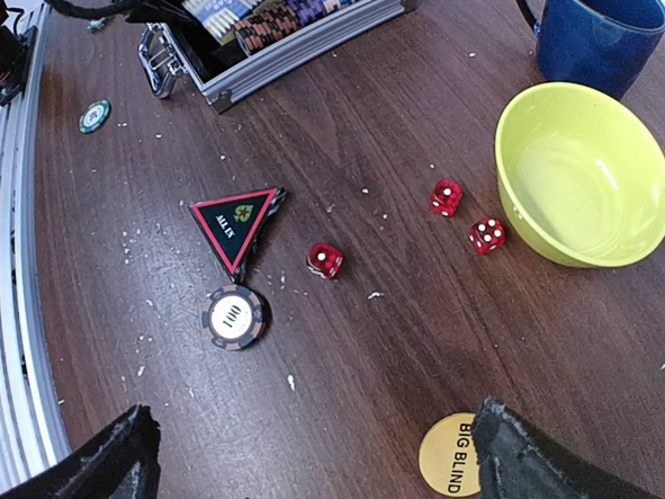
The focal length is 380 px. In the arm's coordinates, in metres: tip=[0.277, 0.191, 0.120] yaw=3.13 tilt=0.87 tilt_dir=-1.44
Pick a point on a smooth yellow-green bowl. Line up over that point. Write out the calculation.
Smooth yellow-green bowl: pixel (581, 166)
Spot straight below the gripper: (352, 411)
Gap right in the image ~ 0.161 m
Gap up in the image ~ 0.129 m
Image right, in the arm's axes = (cos(yaw), sin(yaw)) = (cos(3.13), sin(3.13)) = (-1.000, 0.012)
Image up, in the arm's axes = (-sin(yaw), cos(yaw)) = (-0.012, -1.000)
Move = gap right * image right + gap up * image up = 0.161 * (-1.000, 0.012) + 0.129 * (-0.012, -1.000) = (-0.163, -0.127) m
Goal = tip + move = (0.277, 0.191) + (-0.163, -0.127) = (0.114, 0.064) m
Length of the move = sqrt((-0.163)**2 + (-0.127)**2) = 0.207 m
Already lined up (within 0.02 m)? 0.207 >= 0.02, so no
